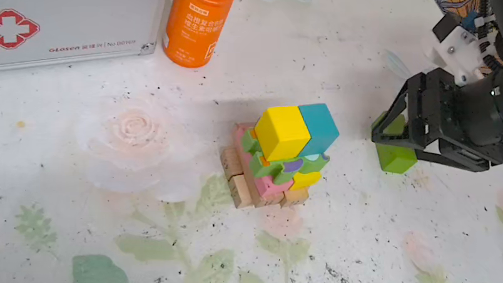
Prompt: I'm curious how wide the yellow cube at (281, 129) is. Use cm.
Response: 4.0 cm or so.

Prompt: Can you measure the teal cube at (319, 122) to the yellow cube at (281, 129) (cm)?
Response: About 3.9 cm apart.

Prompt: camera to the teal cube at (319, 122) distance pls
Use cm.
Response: The depth is 35.1 cm.

